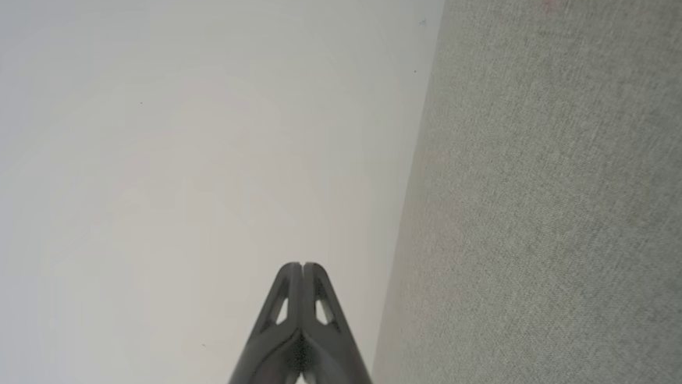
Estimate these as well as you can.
<question>Camera-to-pixel [153, 147] range?
[A] 54 cm
[B] 79 cm</question>
<answer>[A] 54 cm</answer>
<question>how far away is pixel [470, 215] from the camera in this shot
[A] 27 cm
[B] 13 cm</question>
<answer>[A] 27 cm</answer>
<question>For this image, is the camera closer to pixel [55, 0] or not, when compared with pixel [584, 99]?
[A] No
[B] Yes</question>
<answer>[A] No</answer>
